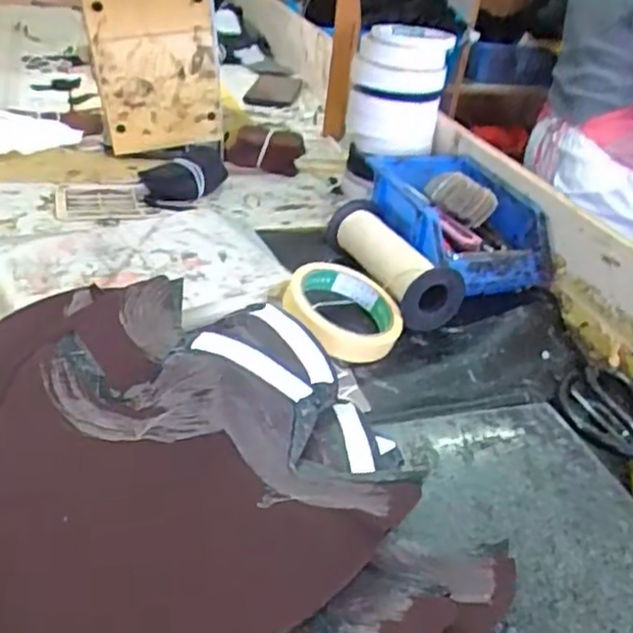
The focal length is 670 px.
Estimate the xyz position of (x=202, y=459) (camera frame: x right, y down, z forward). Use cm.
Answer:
(-5.6, 7.0, 32.6)

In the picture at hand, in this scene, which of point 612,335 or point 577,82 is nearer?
point 612,335

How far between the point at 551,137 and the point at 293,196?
1.214 meters

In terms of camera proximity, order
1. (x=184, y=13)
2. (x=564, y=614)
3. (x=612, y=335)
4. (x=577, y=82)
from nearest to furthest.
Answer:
(x=564, y=614)
(x=612, y=335)
(x=184, y=13)
(x=577, y=82)

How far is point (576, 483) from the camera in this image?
0.406 meters

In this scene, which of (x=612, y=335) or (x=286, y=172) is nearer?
(x=612, y=335)

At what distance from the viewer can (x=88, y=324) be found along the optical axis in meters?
0.396

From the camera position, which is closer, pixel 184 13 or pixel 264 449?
pixel 264 449

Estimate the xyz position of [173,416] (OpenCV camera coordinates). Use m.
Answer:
(-0.073, 0.051, 0.341)

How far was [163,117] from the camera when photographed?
31.13 inches

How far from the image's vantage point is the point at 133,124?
0.793 m

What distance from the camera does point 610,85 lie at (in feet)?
5.592

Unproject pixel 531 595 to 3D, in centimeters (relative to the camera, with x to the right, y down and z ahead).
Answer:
(10.7, 13.9, 33.4)

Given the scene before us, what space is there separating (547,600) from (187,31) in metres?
0.697

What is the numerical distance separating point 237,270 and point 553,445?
0.912 feet

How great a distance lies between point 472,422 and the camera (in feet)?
1.467

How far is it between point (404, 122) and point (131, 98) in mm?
318

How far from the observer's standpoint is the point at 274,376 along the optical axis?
366mm

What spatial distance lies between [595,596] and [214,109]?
2.245ft

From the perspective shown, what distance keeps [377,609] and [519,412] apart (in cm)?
21.7

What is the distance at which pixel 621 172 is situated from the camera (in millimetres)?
1674

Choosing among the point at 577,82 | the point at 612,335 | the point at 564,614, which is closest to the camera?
the point at 564,614

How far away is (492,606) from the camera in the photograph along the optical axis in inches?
11.96
